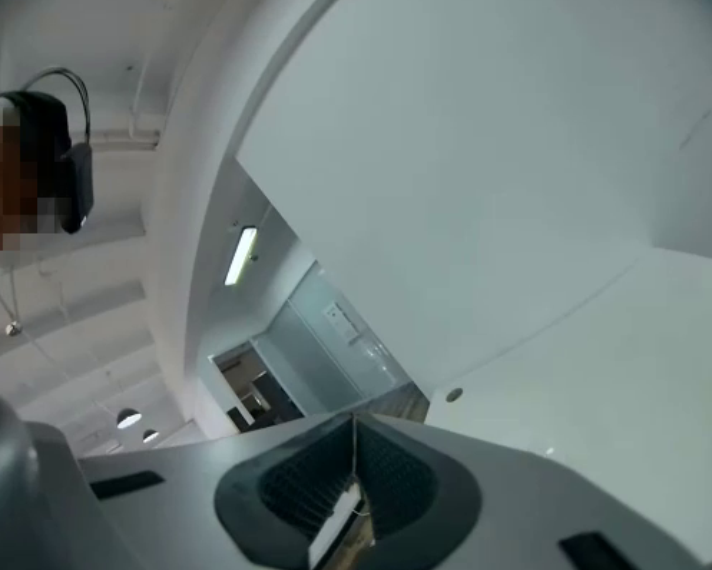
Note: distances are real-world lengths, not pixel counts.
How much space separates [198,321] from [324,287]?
2231 mm

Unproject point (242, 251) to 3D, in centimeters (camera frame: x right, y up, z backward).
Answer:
(-178.3, 55.7, -320.2)

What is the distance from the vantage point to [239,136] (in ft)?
3.106

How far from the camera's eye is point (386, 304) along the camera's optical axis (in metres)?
0.755

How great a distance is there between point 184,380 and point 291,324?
2434 mm

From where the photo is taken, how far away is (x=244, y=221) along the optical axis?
3.008 meters

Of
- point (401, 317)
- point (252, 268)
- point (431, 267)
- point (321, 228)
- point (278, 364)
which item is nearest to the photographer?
point (431, 267)

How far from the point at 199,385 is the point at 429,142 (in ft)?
16.671

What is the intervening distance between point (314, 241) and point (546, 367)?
85.1 centimetres

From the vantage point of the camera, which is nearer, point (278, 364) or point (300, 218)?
point (300, 218)

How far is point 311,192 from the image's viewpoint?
0.811 metres

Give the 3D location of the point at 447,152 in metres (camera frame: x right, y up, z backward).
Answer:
(0.256, 0.380, -0.545)

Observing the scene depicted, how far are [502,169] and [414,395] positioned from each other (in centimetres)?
271.7

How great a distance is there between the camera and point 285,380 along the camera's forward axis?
457.1 cm

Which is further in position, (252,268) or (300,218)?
(252,268)

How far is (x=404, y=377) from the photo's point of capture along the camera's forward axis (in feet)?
11.492

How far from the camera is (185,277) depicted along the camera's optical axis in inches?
63.62

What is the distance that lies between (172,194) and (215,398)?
3.751 m

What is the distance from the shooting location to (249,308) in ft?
15.735

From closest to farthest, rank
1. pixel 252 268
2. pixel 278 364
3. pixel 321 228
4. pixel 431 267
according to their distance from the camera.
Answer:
1. pixel 431 267
2. pixel 321 228
3. pixel 252 268
4. pixel 278 364

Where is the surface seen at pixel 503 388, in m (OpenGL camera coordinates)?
(0.376, -0.255, -0.445)

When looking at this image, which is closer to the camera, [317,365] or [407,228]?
[407,228]

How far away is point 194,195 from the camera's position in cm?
123.8
